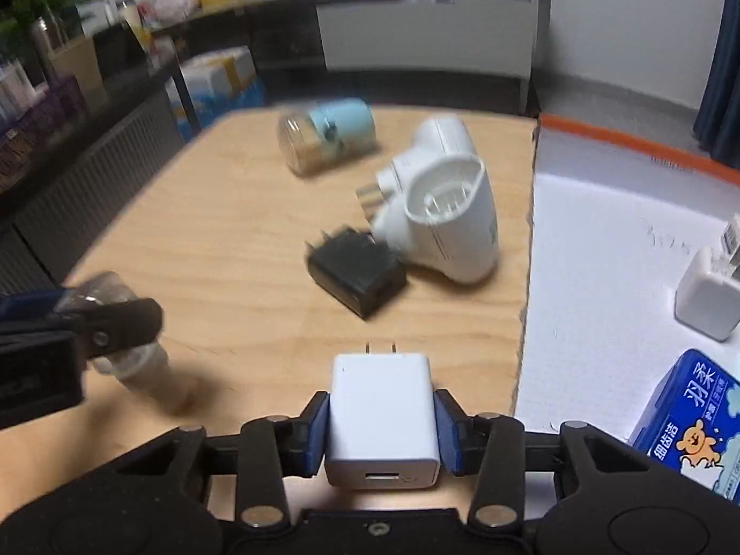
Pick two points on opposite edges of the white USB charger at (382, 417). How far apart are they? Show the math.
Real size: about 5.0 cm
Endpoints: (382, 353), (382, 490)
Apparent size = 490 - 353 = 137 px
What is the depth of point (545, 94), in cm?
125.6
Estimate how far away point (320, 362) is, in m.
0.196
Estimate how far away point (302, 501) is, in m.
0.155
